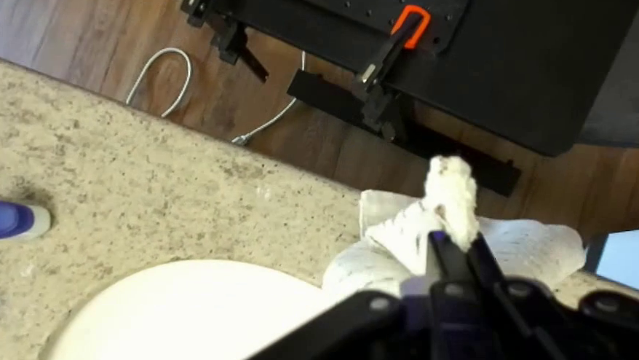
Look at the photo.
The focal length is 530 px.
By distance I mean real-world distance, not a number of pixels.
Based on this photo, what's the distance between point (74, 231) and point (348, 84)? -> around 1.04 m
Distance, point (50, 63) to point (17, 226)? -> around 1.36 m
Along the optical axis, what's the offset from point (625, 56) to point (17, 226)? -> around -0.82 m
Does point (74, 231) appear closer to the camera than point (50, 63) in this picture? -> yes
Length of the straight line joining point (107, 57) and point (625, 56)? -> around 1.45 m
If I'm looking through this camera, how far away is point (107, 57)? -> around 1.66 m
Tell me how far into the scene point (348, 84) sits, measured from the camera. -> around 1.49 m
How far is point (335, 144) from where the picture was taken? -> around 1.49 m
